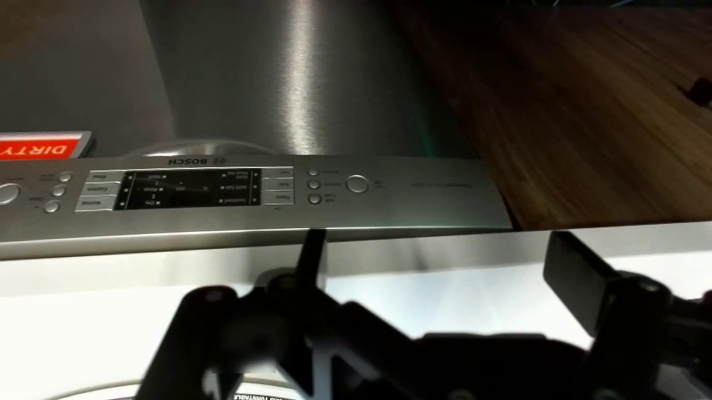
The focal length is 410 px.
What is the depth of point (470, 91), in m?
0.596
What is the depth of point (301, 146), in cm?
44.1
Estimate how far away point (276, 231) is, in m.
0.343
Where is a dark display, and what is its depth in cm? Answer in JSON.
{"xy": [171, 188], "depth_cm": 36.2}
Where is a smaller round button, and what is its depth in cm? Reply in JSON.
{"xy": [53, 204], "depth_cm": 34.0}
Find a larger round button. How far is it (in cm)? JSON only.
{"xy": [357, 184], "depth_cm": 38.7}
